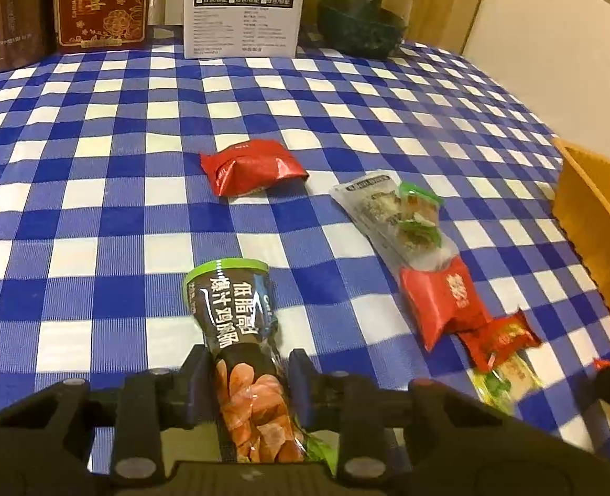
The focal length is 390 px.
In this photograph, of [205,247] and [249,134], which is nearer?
[205,247]

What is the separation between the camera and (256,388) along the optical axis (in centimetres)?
13.3

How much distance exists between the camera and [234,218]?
9.44 inches

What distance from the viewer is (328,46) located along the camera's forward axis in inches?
19.48

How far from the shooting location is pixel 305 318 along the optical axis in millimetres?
203

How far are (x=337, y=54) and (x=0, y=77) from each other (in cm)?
42.1

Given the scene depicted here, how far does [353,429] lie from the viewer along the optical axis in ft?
0.242

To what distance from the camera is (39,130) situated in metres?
0.257

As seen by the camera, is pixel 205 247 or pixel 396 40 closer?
pixel 205 247

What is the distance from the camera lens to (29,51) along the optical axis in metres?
0.324

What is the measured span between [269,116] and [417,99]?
203mm

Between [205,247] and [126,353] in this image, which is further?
[205,247]

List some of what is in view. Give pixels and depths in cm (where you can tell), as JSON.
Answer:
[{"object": "red pouch", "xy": [252, 173], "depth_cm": 24.8}, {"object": "long green-edged snack packet", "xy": [231, 307], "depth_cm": 16.6}, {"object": "red packet", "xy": [444, 304], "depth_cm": 19.4}, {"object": "glass jar", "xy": [366, 2]}]

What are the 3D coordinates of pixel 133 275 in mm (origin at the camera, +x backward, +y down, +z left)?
(-194, 15, 90)

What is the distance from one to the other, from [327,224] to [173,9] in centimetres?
42.4

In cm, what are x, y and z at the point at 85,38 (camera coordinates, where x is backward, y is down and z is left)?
(-35.5, -25.0, 24.6)

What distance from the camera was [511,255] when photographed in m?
0.275

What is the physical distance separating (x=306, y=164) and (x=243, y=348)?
17.8cm
